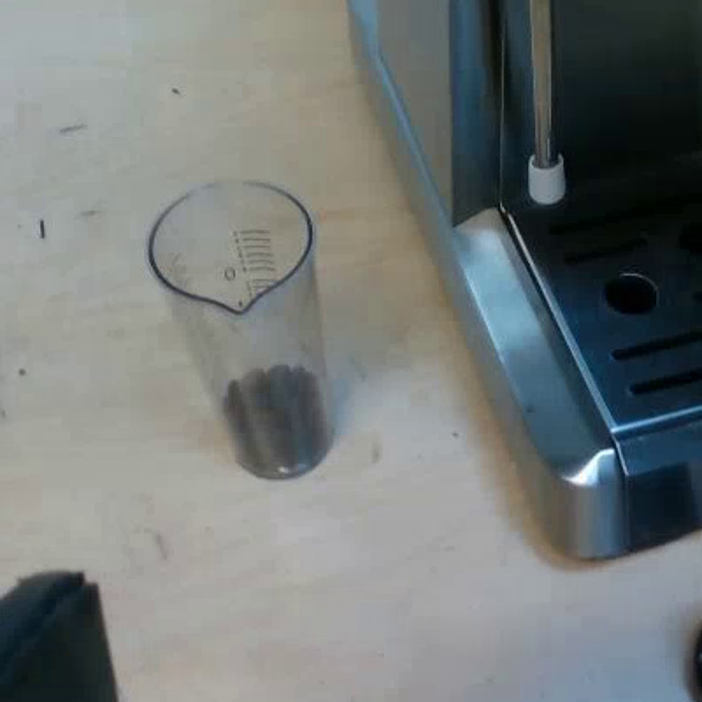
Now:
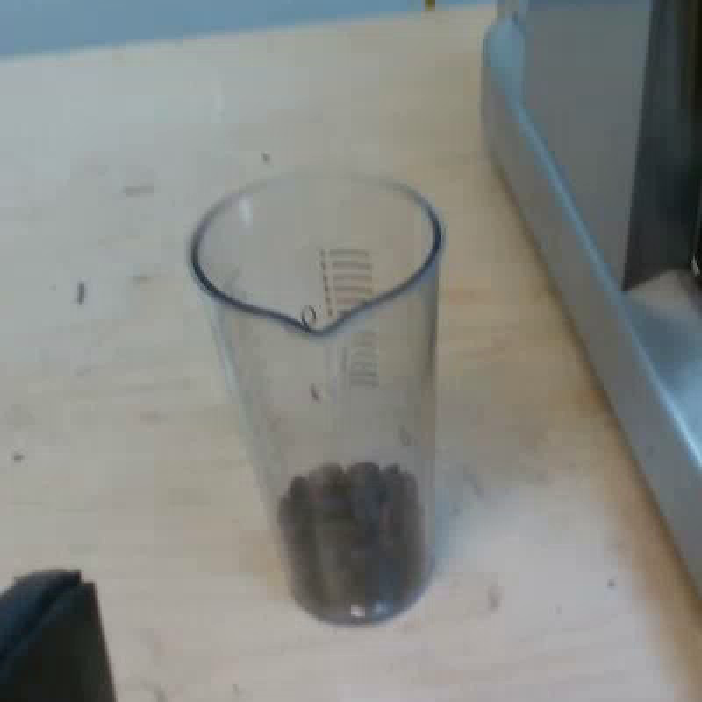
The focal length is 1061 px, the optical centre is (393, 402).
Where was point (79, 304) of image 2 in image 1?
[42, 240]
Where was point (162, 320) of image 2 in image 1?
[111, 250]
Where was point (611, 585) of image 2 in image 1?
[455, 435]
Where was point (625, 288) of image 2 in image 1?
[454, 225]
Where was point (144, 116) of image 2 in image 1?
[65, 54]
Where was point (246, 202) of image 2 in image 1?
[179, 212]
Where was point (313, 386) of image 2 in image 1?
[239, 345]
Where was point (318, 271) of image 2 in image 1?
[233, 249]
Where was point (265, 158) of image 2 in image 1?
[175, 91]
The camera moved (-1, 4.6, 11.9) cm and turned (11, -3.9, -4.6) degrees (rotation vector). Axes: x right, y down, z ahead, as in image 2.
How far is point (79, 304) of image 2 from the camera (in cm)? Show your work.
Match in image 1: (42, 240)
Lens distortion: small
With the camera's turn undone = (42, 240) rotated by (-11, 3.9, 4.6) degrees = (130, 422)
Shift in y = 422 - 304 = 118 px
Pixels from centre = 422 - 402 = 20 px
Depth = (focal length * move down - pixels from centre * move ahead) / shift = (1061 * 4.6 - 20 * 11.9) / 118 = (4880.6 - 238) / 118 = 4642.6 / 118 = 39.3 cm
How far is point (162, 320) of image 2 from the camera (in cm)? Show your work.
Match in image 1: (111, 250)
Lens distortion: small
With the camera's turn undone = (111, 250) rotated by (-11, 3.9, 4.6) degrees = (194, 437)
Shift in y = 437 - 320 = 117 px
Pixels from centre = 437 - 402 = 35 px
Depth = (focal length * move down - pixels from centre * move ahead) / shift = (1061 * 4.6 - 35 * 11.9) / 117 = (4880.6 - 416.5) / 117 = 4464.1 / 117 = 38.2 cm
